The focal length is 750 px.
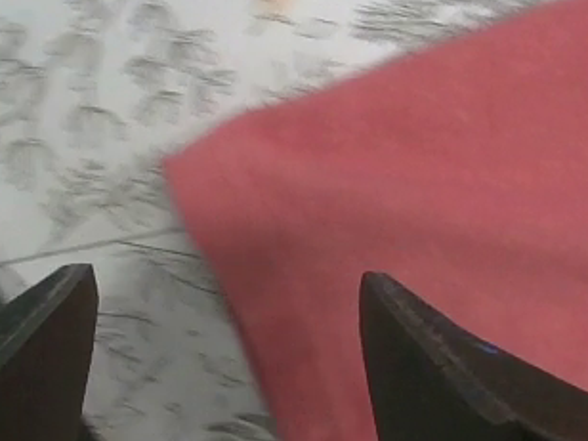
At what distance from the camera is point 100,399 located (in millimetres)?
220

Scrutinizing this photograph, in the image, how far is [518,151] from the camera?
0.685 ft

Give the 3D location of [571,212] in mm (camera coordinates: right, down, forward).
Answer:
(75, -2, 209)

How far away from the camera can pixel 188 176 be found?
0.213 m

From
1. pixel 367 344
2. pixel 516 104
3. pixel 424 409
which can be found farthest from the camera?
pixel 516 104

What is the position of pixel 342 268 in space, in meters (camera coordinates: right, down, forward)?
(0.013, 0.013, 0.212)

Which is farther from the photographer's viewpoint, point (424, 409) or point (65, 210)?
point (65, 210)

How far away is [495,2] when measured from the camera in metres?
0.210

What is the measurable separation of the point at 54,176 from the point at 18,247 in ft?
0.080

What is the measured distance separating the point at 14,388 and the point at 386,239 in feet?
0.433

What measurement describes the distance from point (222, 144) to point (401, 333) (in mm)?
110

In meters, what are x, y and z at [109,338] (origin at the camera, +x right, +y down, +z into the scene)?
(-0.055, 0.035, 0.219)

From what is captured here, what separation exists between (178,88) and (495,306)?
0.356ft

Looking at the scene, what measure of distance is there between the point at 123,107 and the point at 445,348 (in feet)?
0.475

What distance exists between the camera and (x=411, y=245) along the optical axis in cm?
21.2

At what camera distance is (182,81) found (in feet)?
0.713

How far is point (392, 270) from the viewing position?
0.212 m

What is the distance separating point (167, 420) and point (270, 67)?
0.107m

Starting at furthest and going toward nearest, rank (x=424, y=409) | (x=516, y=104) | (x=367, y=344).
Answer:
(x=516, y=104) > (x=367, y=344) > (x=424, y=409)

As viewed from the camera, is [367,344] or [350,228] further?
[350,228]

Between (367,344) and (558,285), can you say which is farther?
(558,285)

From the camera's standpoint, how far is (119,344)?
0.719ft

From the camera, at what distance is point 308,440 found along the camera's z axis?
21.3cm
